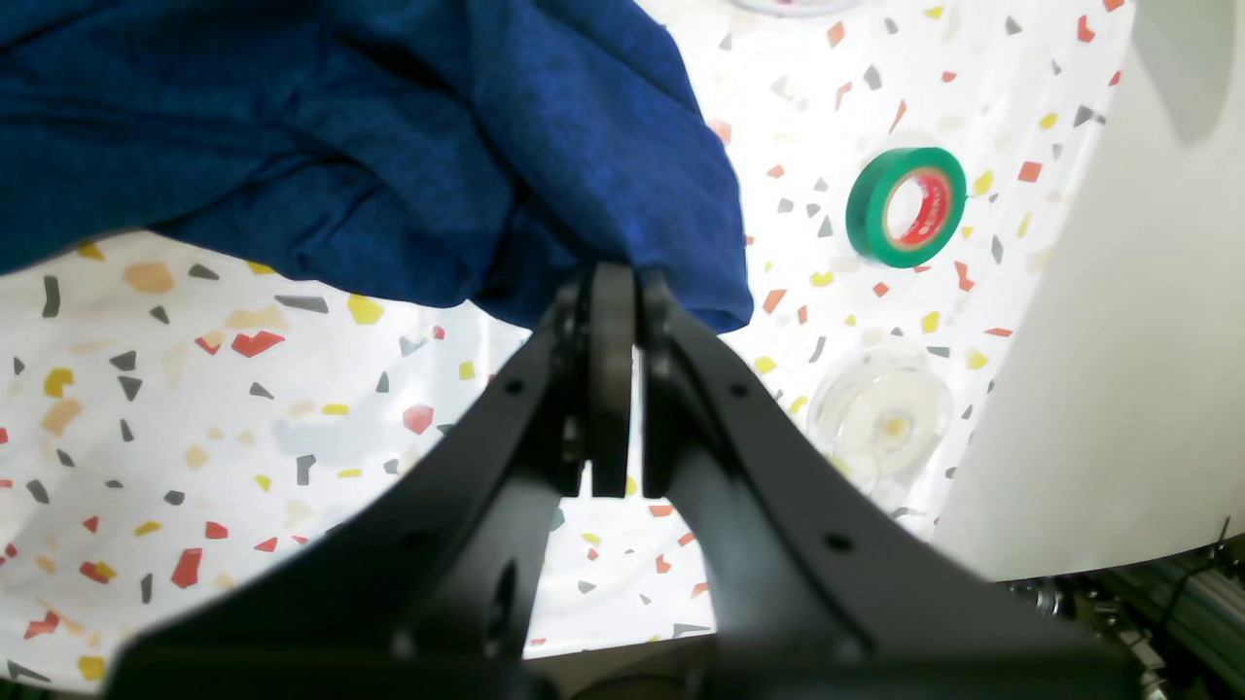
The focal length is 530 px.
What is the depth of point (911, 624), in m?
0.047
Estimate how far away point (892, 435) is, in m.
0.278
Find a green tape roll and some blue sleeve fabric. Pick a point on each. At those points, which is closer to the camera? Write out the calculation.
Green tape roll: pixel (901, 249), depth ≈ 24.9 cm
Blue sleeve fabric: pixel (416, 149), depth ≈ 17.3 cm
Depths: 17.3 < 24.9
Closer to the camera: blue sleeve fabric
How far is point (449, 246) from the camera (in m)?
0.185
